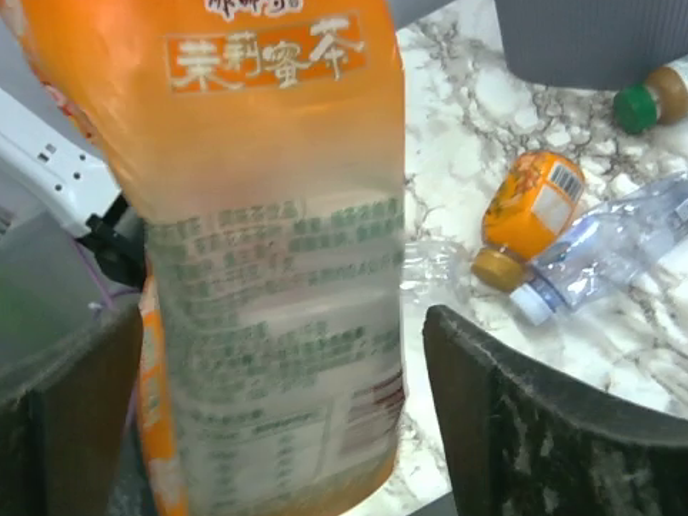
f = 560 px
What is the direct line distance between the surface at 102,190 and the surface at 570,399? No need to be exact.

Going straight from the surface at 102,190 to the surface at 570,399 covers 46 cm.

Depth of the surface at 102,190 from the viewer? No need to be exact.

Looking through the camera, the surface at 102,190 is about 47 cm away.

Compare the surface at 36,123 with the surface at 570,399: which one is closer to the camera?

Out of the surface at 36,123 and the surface at 570,399, closest to the camera is the surface at 570,399.

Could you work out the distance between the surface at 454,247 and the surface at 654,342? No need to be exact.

The surface at 654,342 lies at a distance from the surface at 454,247 of about 18 cm.

